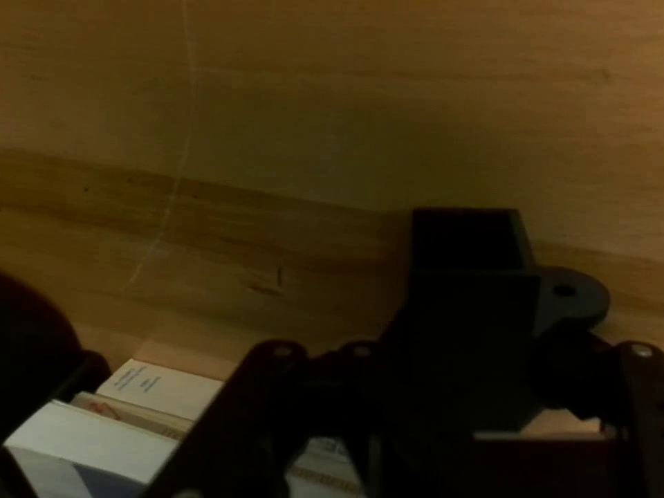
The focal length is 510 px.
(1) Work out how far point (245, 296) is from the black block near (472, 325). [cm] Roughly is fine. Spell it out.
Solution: ten centimetres
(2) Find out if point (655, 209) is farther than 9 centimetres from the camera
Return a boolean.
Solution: true
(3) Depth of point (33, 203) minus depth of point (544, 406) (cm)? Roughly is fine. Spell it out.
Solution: seven centimetres
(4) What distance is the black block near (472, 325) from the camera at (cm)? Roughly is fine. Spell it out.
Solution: thirteen centimetres
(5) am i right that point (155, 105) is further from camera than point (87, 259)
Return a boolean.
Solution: false
